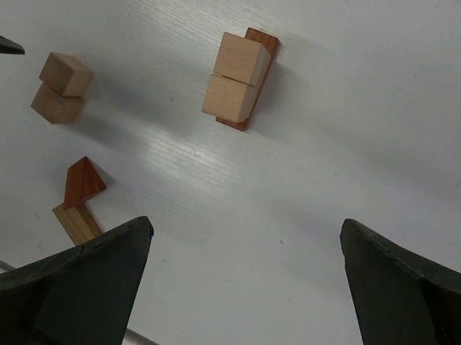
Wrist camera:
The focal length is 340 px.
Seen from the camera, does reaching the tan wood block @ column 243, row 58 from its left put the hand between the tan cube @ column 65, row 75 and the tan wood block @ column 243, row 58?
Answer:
yes
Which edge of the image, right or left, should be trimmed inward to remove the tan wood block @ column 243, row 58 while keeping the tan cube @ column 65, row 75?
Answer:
right
